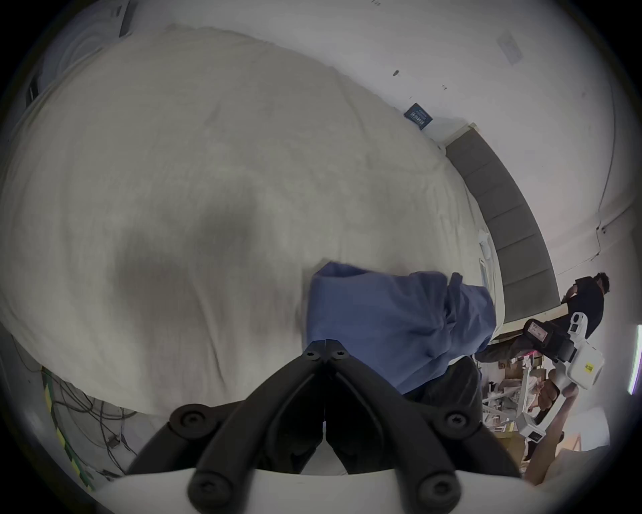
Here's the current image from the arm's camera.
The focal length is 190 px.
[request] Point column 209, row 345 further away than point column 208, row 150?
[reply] no
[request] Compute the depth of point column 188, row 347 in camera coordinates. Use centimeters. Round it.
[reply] 10 centimetres
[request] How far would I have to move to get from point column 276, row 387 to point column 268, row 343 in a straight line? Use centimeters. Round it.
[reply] 8 centimetres
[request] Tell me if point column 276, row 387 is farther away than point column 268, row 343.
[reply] no
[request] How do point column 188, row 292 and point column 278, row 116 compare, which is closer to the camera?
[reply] point column 188, row 292
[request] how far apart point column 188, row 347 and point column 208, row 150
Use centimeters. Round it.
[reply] 18 centimetres
